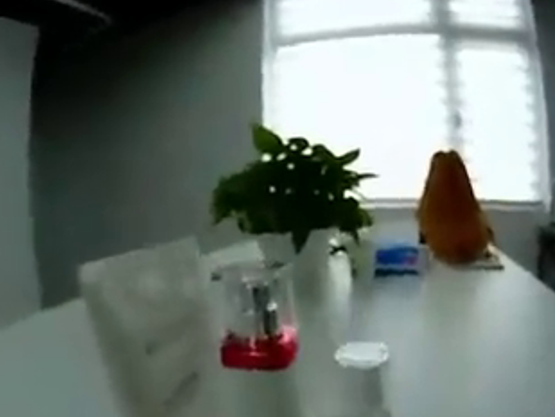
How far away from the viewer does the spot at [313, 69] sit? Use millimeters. Roughly 2350 millimeters.
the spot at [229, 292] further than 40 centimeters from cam Nope.
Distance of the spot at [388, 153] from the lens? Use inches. Roughly 87.1 inches.
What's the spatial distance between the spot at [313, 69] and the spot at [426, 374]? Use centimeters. Roughly 226.1 centimeters.
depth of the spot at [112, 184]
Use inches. Roughly 109.1 inches.
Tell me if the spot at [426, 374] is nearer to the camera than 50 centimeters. Yep.
